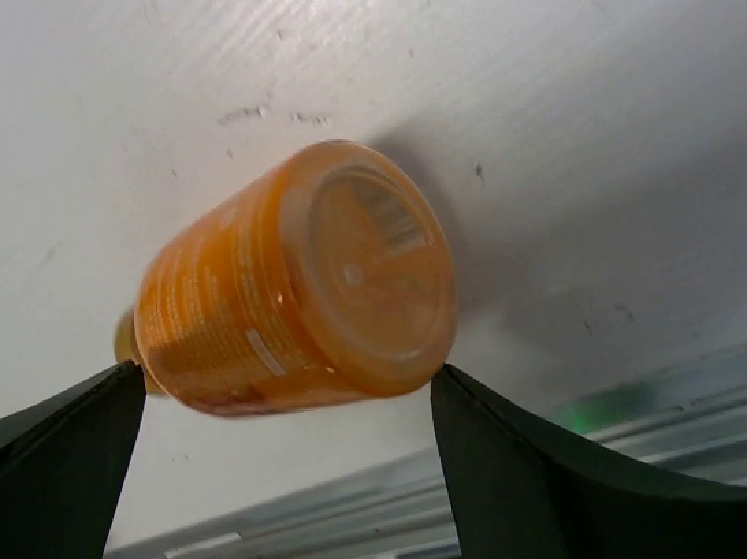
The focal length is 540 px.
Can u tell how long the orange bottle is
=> 0.086 m
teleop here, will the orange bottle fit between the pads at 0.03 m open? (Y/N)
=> N
